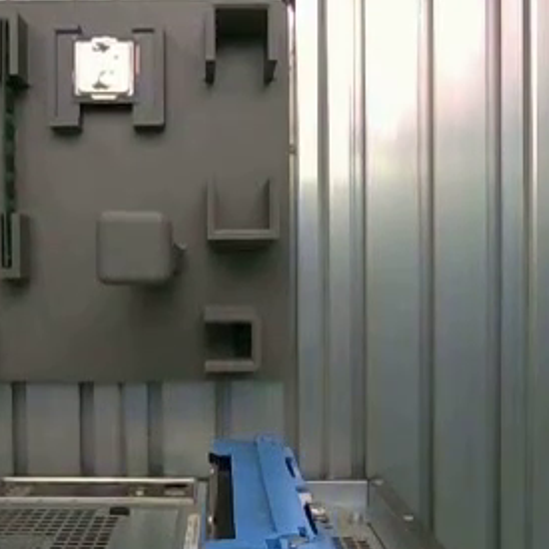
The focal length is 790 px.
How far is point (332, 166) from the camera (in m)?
0.460
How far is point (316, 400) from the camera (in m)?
0.462
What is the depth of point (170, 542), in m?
0.344
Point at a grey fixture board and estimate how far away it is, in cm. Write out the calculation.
Location: (112, 148)
Opposite edges: (108, 2), (108, 380)
Size in the image = 380 - 2 = 378 px
True size ≈ 21.5 cm
Distance = focal length · true size / size in the image = 790 · 21.5 / 378 = 44.9 cm
